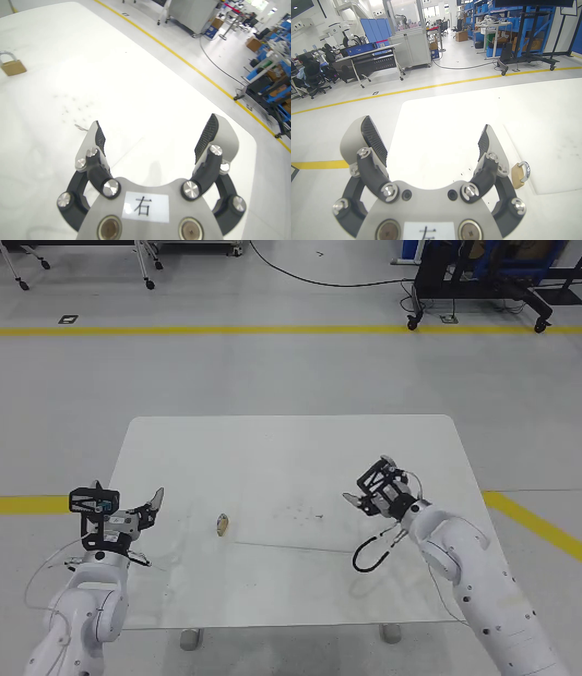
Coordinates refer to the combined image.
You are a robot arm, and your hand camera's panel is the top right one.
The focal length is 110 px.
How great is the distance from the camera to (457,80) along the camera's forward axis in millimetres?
2259

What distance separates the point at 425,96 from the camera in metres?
2.011

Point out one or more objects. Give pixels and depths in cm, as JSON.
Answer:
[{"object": "padlock", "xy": [519, 175], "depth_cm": 20.8}]

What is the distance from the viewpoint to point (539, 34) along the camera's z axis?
6.939ft

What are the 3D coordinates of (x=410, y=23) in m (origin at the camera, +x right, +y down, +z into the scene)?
(-0.567, -2.588, 2.767)

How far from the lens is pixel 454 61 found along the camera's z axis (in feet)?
10.339

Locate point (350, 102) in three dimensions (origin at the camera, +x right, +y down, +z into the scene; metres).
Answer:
(-1.762, -0.369, 2.283)

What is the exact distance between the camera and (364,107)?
6.805ft

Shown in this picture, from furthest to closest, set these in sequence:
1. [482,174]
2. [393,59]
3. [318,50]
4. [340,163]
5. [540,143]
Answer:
[318,50], [393,59], [340,163], [540,143], [482,174]

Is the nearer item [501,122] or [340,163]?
[501,122]

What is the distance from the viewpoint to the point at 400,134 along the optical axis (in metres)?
0.383

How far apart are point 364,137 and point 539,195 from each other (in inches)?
13.08

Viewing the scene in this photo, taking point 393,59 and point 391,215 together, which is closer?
point 391,215

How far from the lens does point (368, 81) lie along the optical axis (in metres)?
3.169

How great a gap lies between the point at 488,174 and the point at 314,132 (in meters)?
2.682

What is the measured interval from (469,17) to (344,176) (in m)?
7.015

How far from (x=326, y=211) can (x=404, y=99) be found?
5.665 feet

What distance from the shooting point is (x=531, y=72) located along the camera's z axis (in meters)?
1.952
